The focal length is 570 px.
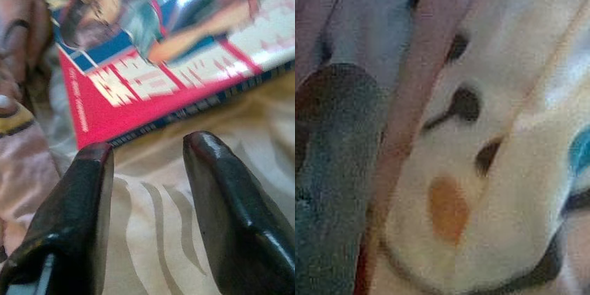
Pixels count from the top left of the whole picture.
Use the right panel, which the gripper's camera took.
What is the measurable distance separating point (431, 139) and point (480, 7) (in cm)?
7.0

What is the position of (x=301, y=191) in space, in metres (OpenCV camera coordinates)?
(-0.016, 0.005, 0.067)

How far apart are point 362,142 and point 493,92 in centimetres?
17.7

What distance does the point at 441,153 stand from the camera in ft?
0.92

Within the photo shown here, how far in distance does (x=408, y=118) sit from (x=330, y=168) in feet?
0.77

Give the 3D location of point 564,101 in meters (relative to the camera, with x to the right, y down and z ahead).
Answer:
(0.053, -0.020, 0.245)

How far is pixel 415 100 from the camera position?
0.30 metres

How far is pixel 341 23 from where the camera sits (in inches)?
12.37

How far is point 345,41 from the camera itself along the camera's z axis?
0.32m

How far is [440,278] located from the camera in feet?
0.94

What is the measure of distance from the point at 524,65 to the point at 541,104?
0.065ft

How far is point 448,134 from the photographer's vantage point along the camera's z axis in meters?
0.28

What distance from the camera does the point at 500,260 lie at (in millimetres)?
262

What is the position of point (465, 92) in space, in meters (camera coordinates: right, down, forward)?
(0.011, -0.027, 0.272)

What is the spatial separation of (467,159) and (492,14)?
0.227ft

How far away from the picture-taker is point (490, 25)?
26.0cm

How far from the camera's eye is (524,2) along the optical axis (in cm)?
25.2
